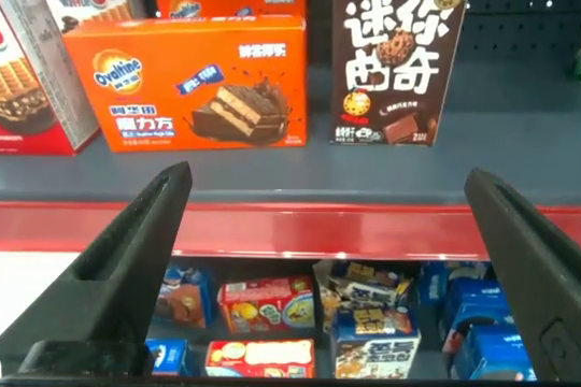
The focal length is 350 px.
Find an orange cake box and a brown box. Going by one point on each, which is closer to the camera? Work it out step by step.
Orange cake box: at (239, 359), depth ≈ 51.8 cm
Brown box: at (397, 33), depth ≈ 27.6 cm
Comparison: 27.6 < 51.8
Closer: brown box
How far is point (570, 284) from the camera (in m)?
0.079
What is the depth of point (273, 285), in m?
0.610
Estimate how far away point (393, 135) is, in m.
0.331
